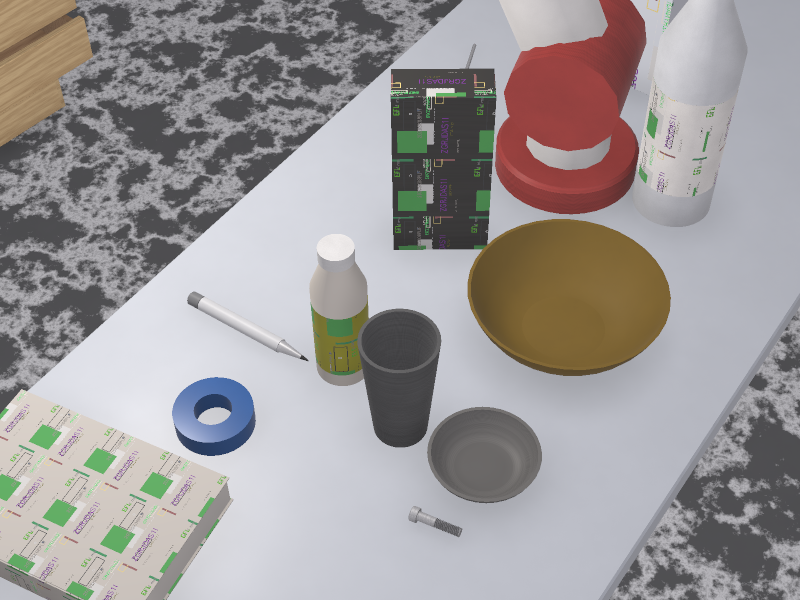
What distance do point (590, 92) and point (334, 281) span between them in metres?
0.30

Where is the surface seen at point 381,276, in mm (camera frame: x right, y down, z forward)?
(-17, -22, 1182)

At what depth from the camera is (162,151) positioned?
2208 millimetres

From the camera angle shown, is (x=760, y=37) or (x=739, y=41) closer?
(x=739, y=41)

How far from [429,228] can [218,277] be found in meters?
0.20

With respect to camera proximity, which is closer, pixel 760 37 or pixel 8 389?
pixel 760 37

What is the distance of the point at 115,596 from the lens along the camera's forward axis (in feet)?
3.05

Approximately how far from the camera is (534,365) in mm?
1050

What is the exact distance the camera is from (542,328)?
1.13 m

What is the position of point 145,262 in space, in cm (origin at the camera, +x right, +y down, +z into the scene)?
(-40.8, -6.0, 203.3)

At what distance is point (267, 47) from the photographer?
7.873 ft

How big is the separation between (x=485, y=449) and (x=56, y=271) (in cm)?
116.6

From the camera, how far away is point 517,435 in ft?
3.43

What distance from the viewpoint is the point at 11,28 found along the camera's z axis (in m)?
1.93

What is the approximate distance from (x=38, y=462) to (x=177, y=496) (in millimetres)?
119

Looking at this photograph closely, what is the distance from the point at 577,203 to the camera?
1.22 meters
